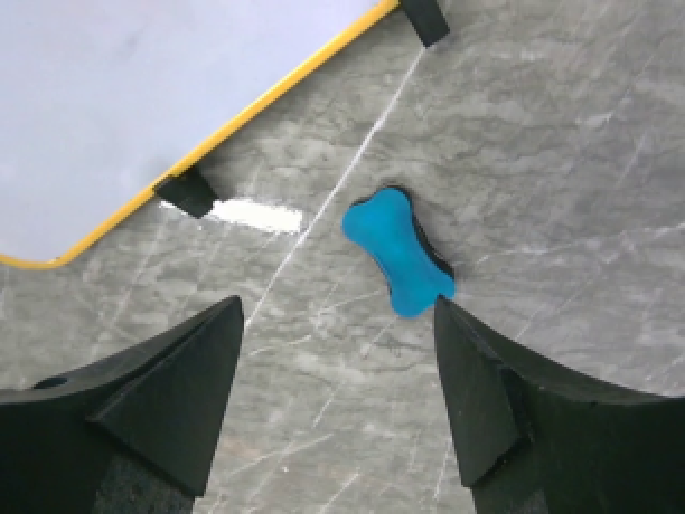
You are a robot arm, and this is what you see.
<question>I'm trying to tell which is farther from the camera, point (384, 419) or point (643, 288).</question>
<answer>Point (384, 419), it's more distant.</answer>
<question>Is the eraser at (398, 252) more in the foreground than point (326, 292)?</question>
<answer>Yes</answer>
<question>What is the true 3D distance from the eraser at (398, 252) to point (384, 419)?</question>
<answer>They're about 13.2 cm apart.</answer>
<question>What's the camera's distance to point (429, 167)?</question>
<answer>Close to 22.7 cm.</answer>
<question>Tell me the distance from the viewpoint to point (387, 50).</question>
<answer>The depth is 20.9 cm.</answer>
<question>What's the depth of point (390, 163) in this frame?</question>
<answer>The depth is 22.8 cm.</answer>
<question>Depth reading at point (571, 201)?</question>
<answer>Somewhere near 22.5 cm.</answer>
